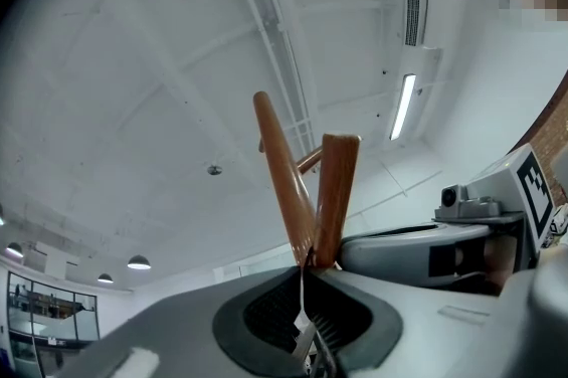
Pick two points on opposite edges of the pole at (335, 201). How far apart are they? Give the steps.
Physical span ~ 2.1 cm
Edges: (317, 200), (347, 203)
Span in pixels = sqrt((347 - 317)**2 + (203 - 200)**2) = 30 px
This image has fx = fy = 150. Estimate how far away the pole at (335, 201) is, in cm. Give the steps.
Distance = focal length * physical span / span in pixels = 150 * 2.1 / 30 = 10.5 cm
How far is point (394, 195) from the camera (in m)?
2.90
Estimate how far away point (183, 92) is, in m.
1.39
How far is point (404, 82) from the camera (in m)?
1.54
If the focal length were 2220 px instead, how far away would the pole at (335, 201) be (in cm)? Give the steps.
Distance = focal length * physical span / span in pixels = 2220 * 2.1 / 30 = 155.4 cm
